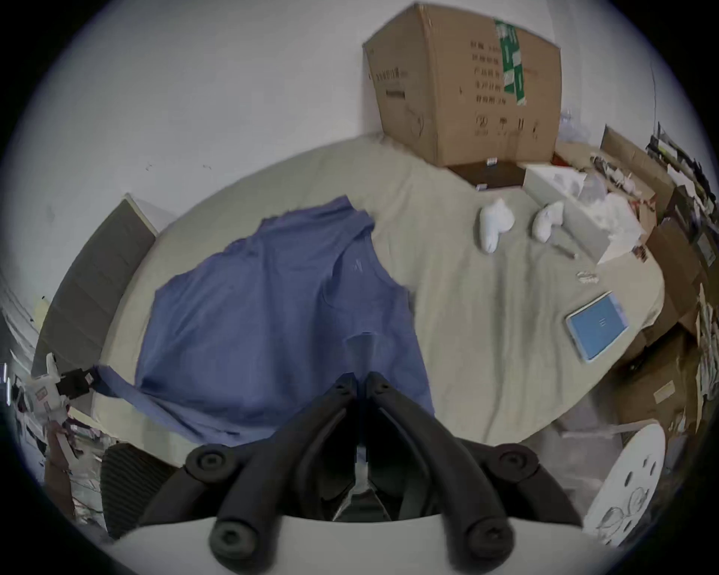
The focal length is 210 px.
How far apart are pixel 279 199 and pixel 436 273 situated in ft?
1.668

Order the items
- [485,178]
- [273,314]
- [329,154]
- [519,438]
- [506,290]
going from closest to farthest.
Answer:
[519,438] → [506,290] → [273,314] → [485,178] → [329,154]

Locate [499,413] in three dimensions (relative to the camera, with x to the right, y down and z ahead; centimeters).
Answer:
(15.0, 13.5, 16.8)

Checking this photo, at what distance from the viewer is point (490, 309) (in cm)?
24.4

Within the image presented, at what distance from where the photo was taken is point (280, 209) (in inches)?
20.75

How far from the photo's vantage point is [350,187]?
1.681ft

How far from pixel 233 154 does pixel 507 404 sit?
1.294 m

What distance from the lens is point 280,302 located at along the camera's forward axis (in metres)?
0.314

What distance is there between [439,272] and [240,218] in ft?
1.945

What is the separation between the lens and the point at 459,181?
44.5 cm

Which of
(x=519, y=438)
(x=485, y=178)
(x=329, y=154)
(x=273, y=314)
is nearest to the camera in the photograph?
(x=519, y=438)

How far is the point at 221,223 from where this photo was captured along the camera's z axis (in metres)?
0.600

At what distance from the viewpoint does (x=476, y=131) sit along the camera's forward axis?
422mm

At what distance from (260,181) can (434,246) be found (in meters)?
0.790

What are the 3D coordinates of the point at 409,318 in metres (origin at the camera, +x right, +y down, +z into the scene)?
(0.063, 0.039, 0.262)

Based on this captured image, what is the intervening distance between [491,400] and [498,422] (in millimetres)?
26

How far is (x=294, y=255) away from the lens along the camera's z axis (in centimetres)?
37.0

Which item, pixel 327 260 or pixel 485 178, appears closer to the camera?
pixel 327 260

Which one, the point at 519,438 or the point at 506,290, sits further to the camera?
the point at 506,290

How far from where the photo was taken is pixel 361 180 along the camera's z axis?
20.78 inches

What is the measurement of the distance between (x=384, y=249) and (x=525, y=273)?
23.3cm

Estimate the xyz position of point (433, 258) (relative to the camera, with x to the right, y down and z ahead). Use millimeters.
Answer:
(115, -46, 316)

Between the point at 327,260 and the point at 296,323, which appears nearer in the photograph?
the point at 296,323
